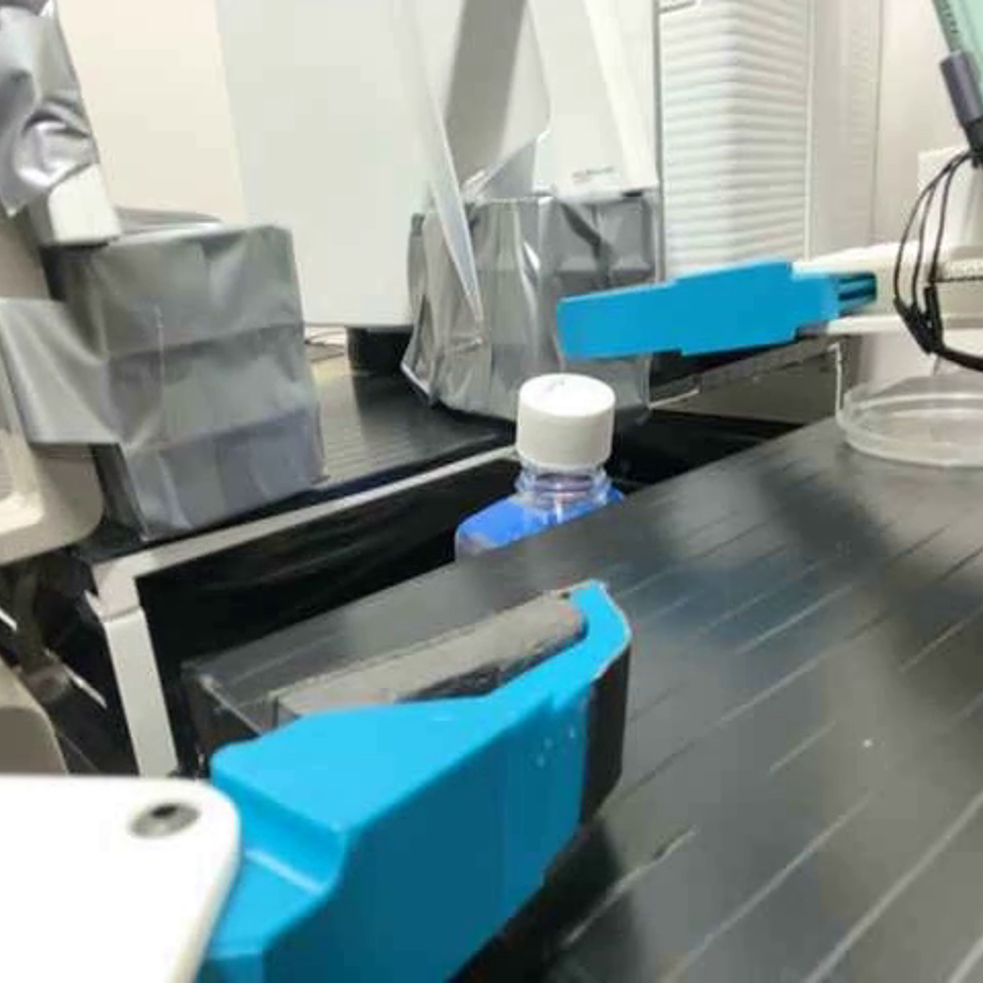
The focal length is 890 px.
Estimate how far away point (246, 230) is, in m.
0.35
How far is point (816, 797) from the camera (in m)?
0.17
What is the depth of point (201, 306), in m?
0.34
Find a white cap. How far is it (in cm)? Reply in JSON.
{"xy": [566, 410], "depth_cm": 34.3}
